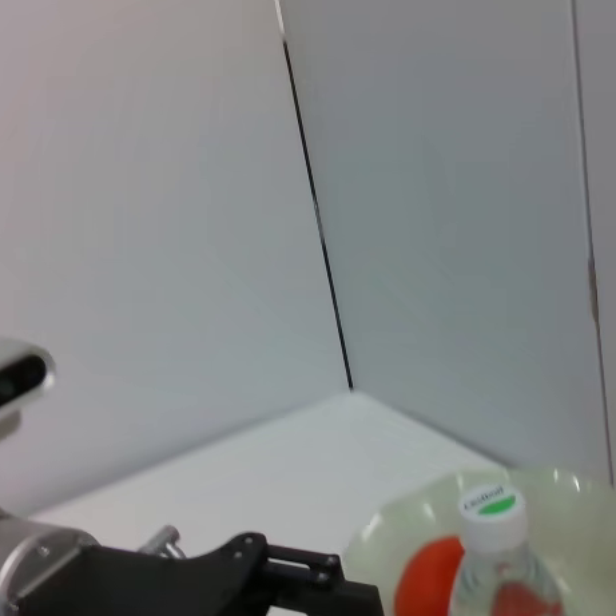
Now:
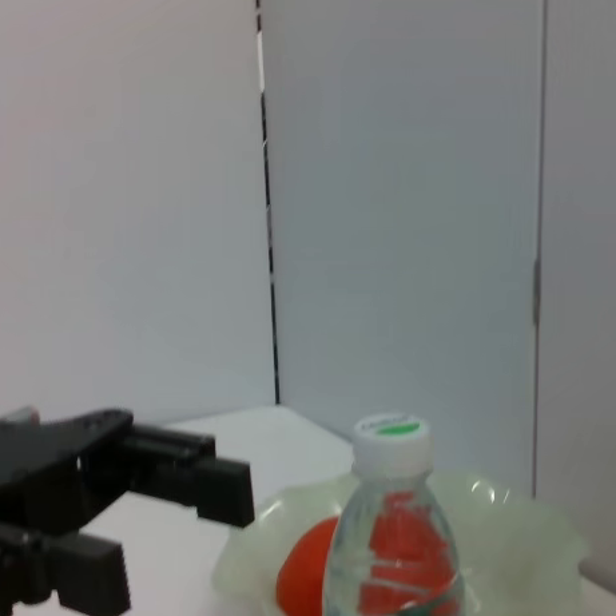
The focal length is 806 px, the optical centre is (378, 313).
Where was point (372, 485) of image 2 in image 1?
[482, 558]
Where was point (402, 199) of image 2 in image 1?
[448, 204]
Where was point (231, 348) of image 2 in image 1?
[300, 346]
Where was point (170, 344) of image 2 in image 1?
[244, 353]
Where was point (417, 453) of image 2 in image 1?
[517, 527]
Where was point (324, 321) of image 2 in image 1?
[385, 315]
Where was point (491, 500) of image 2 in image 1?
[576, 490]
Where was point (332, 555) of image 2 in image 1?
[452, 614]
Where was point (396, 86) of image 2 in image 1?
[428, 96]
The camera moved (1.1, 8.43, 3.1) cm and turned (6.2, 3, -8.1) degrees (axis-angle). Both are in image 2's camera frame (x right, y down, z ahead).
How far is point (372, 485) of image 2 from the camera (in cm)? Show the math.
In image 1: (482, 558)
Lens distortion: small
Corrected for the turn = (482, 558) rotated by (-6.2, -3, 8.1) degrees = (400, 665)
Disparity in y = 665 - 485 = 180 px
Pixels from centre = 665 - 313 = 352 px
Depth = (focal length * move down - pixels from centre * move ahead) / disparity = (806 * 8.43 - 352 * 3.1) / 180 = (6794.58 - 1091.2) / 180 = 5703.38 / 180 = 31.7 cm
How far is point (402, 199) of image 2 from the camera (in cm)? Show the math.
In image 1: (448, 204)
Lens distortion: small
Corrected for the turn = (448, 204) rotated by (-6.2, -3, 8.1) degrees = (414, 300)
Disparity in y = 300 - 199 = 101 px
Pixels from centre = 300 - 313 = -13 px
Depth = (focal length * move down - pixels from centre * move ahead) / disparity = (806 * 8.43 - (-13) * 3.1) / 101 = (6794.58 - (-40.3)) / 101 = 6834.88 / 101 = 67.7 cm
